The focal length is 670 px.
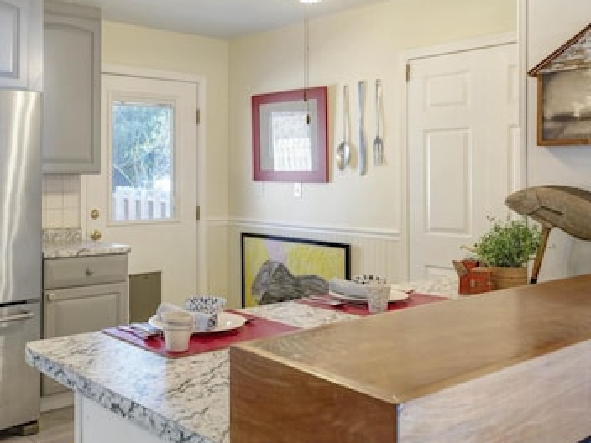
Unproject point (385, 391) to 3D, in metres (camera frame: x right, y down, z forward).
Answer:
(0.08, 0.16, 0.64)

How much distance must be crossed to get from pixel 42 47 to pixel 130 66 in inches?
36.5

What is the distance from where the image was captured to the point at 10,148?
3137 mm

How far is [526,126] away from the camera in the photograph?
7.88 ft

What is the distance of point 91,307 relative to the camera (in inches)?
142

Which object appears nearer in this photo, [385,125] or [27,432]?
[27,432]

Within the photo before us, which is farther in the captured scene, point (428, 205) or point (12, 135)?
point (428, 205)

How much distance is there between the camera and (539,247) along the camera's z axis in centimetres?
224

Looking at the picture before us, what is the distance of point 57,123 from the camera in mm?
3686

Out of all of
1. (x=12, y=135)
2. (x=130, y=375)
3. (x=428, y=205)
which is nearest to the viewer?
(x=130, y=375)

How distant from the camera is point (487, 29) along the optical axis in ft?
11.3

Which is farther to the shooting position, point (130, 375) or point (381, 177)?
point (381, 177)

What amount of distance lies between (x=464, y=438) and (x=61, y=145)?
3.45m

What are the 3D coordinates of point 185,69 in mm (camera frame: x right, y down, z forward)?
(-782, -1079, 4660)

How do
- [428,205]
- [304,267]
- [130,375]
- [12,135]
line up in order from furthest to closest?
[304,267], [428,205], [12,135], [130,375]

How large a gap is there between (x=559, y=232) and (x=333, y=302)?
2.68 feet

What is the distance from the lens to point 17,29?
326cm

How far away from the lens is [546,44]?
2340mm

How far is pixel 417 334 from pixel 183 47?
409 centimetres

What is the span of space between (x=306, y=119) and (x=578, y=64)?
232cm

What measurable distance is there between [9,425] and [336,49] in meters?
2.84

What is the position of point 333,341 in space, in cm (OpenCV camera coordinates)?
(5, 15, 85)

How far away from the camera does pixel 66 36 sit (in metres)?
3.70
